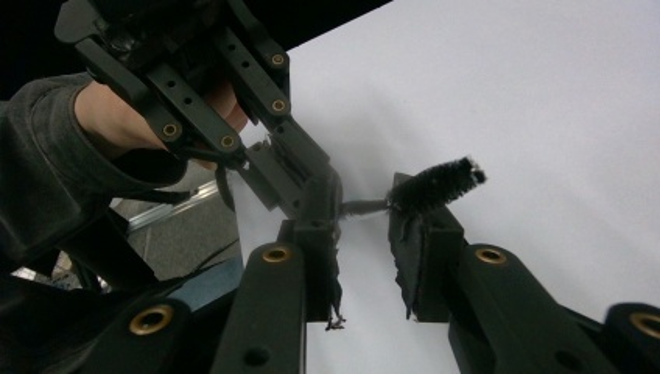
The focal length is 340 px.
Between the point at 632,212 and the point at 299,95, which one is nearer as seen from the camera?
the point at 632,212

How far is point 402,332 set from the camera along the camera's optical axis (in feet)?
0.60

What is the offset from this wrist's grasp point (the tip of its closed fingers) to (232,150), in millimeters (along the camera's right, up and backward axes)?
(-47, 21, -20)

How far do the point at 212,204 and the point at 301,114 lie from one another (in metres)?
1.06

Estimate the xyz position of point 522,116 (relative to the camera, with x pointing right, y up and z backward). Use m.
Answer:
(0.144, 0.053, -0.251)

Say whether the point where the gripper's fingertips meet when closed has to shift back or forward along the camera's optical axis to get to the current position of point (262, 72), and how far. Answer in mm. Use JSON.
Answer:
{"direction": "forward", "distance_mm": 36}

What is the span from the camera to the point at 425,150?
263 millimetres

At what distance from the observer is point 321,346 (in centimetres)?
19.2

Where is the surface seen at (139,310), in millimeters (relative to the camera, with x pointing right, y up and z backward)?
(-34, -22, -60)

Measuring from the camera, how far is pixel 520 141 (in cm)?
23.7

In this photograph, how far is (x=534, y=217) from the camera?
0.649ft

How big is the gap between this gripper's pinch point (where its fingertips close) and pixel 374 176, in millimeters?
154

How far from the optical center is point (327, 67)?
15.92 inches

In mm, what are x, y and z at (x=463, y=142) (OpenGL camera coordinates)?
(101, 33, -255)

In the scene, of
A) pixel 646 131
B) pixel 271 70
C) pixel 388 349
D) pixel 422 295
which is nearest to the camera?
pixel 422 295

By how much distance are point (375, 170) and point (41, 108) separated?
0.25 m

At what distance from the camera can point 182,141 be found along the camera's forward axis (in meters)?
0.14

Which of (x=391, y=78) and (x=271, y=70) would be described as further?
(x=391, y=78)

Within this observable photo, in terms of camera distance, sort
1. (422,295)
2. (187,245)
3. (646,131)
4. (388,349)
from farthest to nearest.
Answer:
(187,245) > (646,131) > (388,349) > (422,295)

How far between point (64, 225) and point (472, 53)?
1.326ft

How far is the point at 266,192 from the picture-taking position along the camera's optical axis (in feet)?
0.45

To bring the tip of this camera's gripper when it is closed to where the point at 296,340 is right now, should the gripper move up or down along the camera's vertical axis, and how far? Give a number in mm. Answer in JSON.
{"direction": "down", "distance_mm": 17}

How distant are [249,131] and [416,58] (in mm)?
193

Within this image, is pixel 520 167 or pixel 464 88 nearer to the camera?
pixel 520 167

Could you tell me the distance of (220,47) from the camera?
149mm

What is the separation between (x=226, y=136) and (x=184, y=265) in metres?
1.16

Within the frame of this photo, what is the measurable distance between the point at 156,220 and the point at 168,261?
233mm
